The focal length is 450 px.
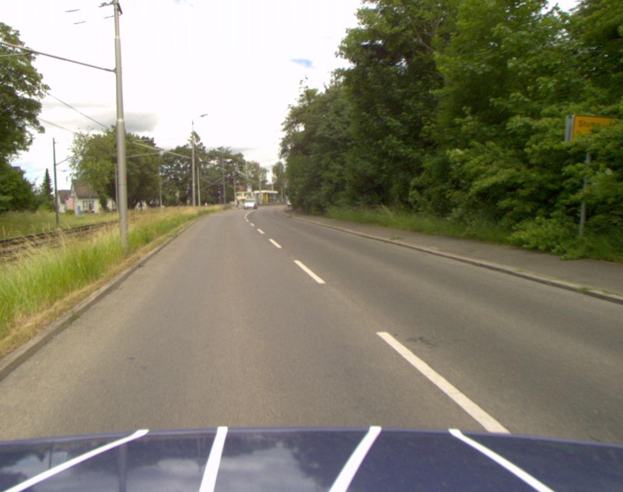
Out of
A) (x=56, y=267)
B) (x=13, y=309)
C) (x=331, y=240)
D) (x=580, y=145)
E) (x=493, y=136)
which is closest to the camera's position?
(x=13, y=309)

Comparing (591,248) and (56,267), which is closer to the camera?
(56,267)

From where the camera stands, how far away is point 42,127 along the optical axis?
33.0m

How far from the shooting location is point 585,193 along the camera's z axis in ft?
36.9

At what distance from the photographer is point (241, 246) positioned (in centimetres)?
1548

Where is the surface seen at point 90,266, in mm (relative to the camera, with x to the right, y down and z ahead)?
(-4722, 463, 8955)

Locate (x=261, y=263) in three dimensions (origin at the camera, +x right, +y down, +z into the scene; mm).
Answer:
(-1381, 445, 11514)

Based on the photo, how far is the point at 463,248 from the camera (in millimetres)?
13460

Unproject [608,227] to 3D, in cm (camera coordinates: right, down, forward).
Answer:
(554, -43, 1008)

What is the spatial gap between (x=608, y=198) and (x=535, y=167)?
2.68m

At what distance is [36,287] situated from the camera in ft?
20.5

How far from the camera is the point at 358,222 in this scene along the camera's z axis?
24506 millimetres

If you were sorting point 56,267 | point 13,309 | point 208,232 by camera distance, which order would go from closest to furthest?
point 13,309
point 56,267
point 208,232

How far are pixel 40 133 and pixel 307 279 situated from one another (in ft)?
110

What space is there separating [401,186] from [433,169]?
1965 mm

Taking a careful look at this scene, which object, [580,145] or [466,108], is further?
[466,108]

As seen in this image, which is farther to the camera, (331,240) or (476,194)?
(331,240)

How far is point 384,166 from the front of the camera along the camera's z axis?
74.8 feet

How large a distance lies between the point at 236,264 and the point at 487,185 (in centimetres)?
689

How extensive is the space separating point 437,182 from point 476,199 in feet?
15.9

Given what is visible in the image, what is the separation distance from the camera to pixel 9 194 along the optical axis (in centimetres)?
5126

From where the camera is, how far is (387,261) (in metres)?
12.0

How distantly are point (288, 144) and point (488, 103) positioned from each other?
3531cm
